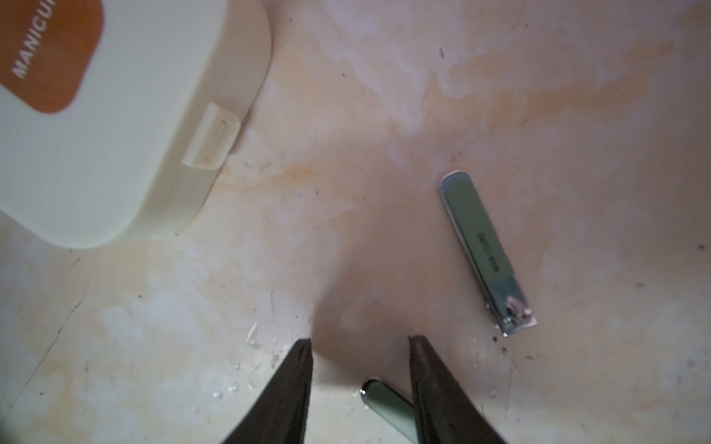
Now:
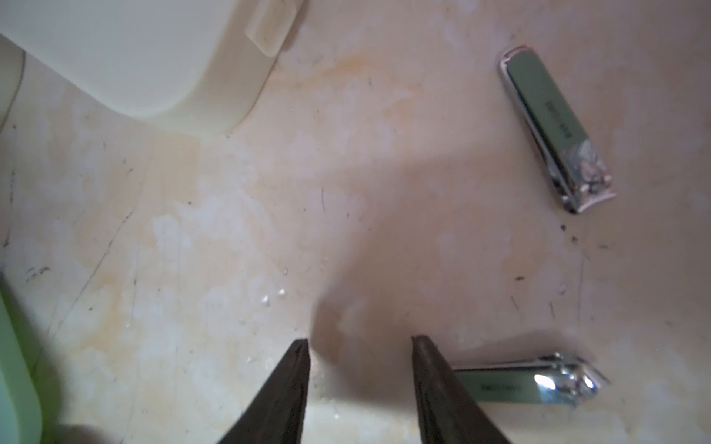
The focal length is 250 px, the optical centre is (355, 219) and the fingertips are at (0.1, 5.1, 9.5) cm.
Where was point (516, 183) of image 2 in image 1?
[453, 297]
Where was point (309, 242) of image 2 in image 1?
[259, 340]
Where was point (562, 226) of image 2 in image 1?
[494, 338]
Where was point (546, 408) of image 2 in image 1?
out of view
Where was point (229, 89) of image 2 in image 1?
[173, 204]
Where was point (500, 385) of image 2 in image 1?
out of view
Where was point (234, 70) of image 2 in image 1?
[175, 192]
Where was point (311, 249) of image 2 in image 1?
[262, 347]
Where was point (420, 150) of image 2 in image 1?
[365, 260]
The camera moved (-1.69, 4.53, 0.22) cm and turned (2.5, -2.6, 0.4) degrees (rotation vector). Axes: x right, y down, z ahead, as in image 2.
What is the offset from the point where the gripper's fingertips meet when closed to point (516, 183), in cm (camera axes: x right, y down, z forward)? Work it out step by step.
Same point in image 1: (453, 297)
Lens distortion: small
With the camera's turn undone = (453, 297) rotated by (-2.5, 2.6, -0.4) degrees = (469, 310)
Shift in y = 310 − 183 = 127 px
Pixels from centre = 310 − 219 = 91 px
Depth = (focal length × move down − pixels from centre × move ahead) / shift = (250 × 4.53 − 91 × 0.22) / 127 = (1132.5 − 20.02) / 127 = 1112.48 / 127 = 8.8 cm
Right of the camera = (x − centre x) × depth / focal length = (516 − 355) × 8.8 / 250 = 5.7 cm
Down from the camera = (y − centre y) × depth / focal length = (183 − 219) × 8.8 / 250 = -1.3 cm
Offset = (right, down, depth) − fingertips = (5.7, -1.3, 8.8) − (0.1, 5.1, 9.5) = (5.6, -6.4, -0.7) cm
Between the fingers? no
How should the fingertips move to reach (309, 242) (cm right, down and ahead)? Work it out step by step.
Same point in image 1: (259, 340)
Lens distortion: small
With the camera's turn undone = (259, 340) rotated by (-2.5, 2.6, -0.4) degrees = (271, 352)
Shift in y = 352 − 242 = 110 px
Pixels from centre = 352 − 219 = 133 px
Depth = (focal length × move down − pixels from centre × move ahead) / shift = (250 × 4.53 − 133 × 0.22) / 110 = (1132.5 − 29.26) / 110 = 1103.24 / 110 = 10.0 cm
Right of the camera = (x − centre x) × depth / focal length = (309 − 355) × 10.0 / 250 = -1.8 cm
Down from the camera = (y − centre y) × depth / focal length = (242 − 219) × 10.0 / 250 = 0.9 cm
Offset = (right, down, depth) − fingertips = (-1.8, 0.9, 10.0) − (0.1, 5.1, 9.5) = (-1.9, -4.2, 0.5) cm
Between the fingers? no
